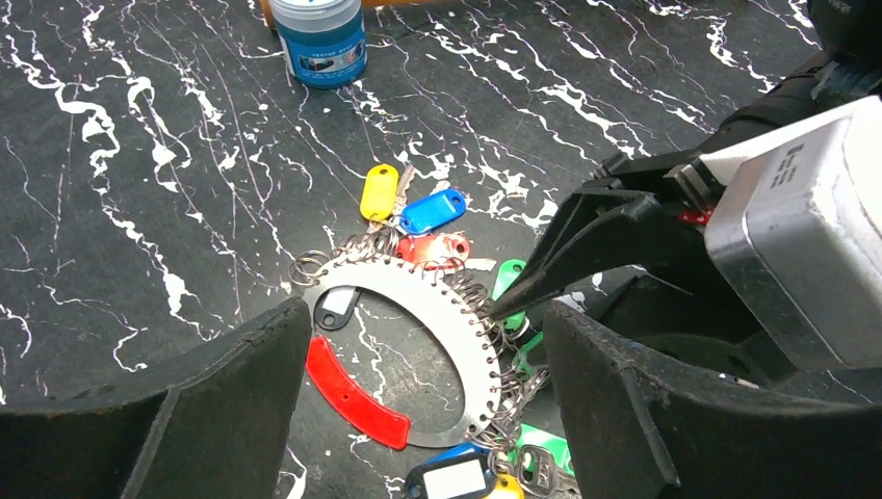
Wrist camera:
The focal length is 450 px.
Which side edge of the image does the key at [546, 480] fail to be nearer to than the red segment at [374, 420], left or right?
Answer:
left
The arm nudges the key at [546, 480] directly toward the red segment at [374, 420]. In which image direction does the key at [546, 480] move, left or right?
Answer:
left
